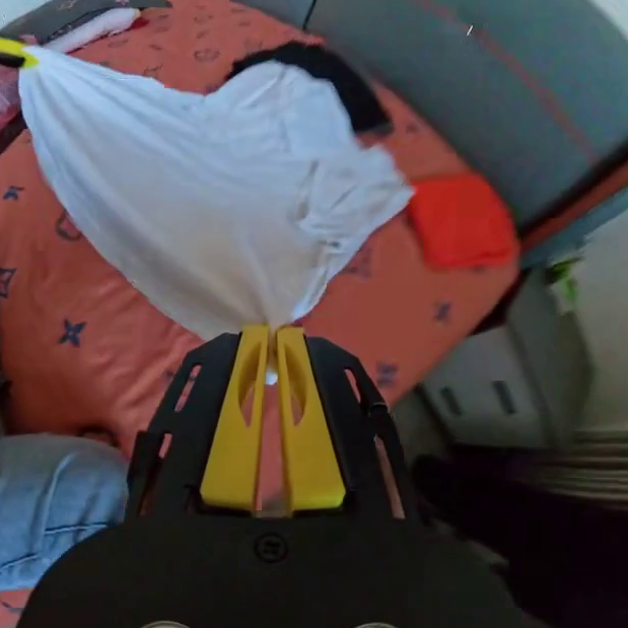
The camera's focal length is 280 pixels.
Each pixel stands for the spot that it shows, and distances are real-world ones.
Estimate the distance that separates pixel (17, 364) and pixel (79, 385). around 138 millimeters
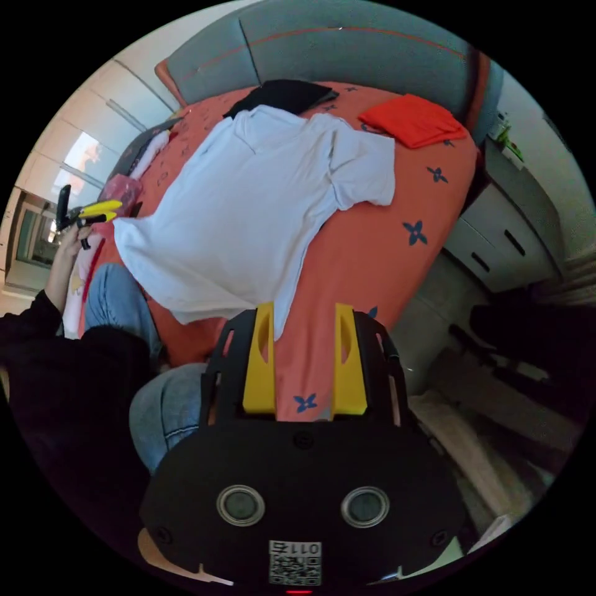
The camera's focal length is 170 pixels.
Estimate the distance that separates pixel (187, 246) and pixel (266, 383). around 457 millimeters
